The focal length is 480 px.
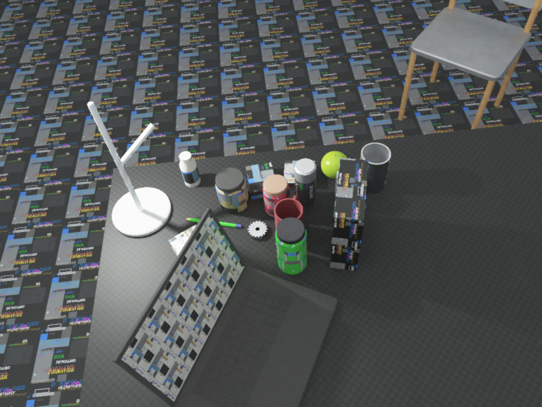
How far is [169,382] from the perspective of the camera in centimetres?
92.7

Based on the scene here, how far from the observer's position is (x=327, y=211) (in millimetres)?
1221

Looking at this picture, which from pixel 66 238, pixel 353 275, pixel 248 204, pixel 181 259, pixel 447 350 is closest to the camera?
pixel 181 259

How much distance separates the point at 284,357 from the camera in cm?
99.2

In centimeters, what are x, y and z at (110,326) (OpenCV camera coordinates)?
(-35.9, 27.5, 107.1)

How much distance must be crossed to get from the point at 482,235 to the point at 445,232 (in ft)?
0.28

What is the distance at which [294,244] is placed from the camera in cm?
101.7

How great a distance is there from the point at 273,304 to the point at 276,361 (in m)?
0.13

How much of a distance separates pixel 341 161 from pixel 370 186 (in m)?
0.21

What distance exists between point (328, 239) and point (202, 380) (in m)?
0.43

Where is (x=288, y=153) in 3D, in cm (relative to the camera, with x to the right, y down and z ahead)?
(4.9, -14.0, 135.0)

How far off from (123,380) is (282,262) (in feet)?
1.37

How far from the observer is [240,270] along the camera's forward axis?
43.54 inches

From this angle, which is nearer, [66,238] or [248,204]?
[248,204]

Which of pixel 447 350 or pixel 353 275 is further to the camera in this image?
pixel 353 275

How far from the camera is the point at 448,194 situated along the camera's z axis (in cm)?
123.0

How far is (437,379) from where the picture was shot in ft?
3.15

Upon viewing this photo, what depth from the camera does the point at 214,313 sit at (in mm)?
1033

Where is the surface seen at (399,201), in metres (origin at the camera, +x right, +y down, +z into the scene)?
(0.328, -0.006, 1.227)

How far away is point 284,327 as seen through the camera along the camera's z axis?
103.1 centimetres

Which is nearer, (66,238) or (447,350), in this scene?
(447,350)

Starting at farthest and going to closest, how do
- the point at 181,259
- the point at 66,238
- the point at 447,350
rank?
the point at 66,238 → the point at 447,350 → the point at 181,259

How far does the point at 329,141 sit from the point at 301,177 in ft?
4.80
